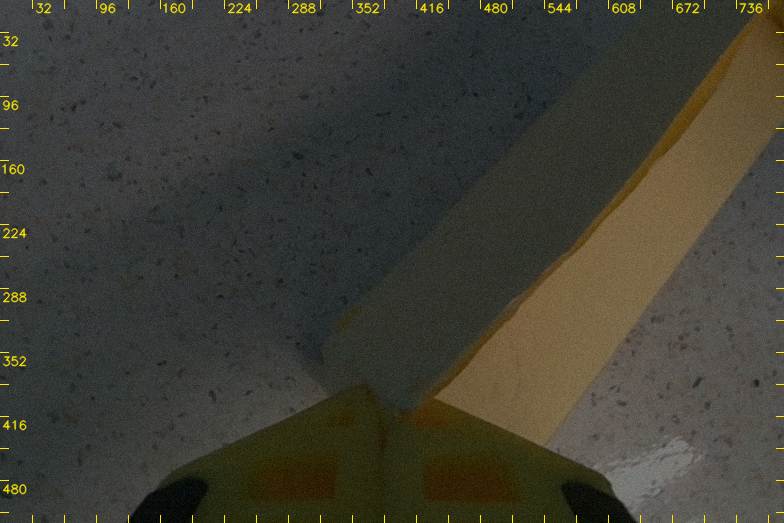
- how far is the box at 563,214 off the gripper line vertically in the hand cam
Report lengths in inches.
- I'd say 0.9 inches up.
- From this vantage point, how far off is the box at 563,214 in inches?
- Close to 4.2 inches.
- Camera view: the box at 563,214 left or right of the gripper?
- Right.
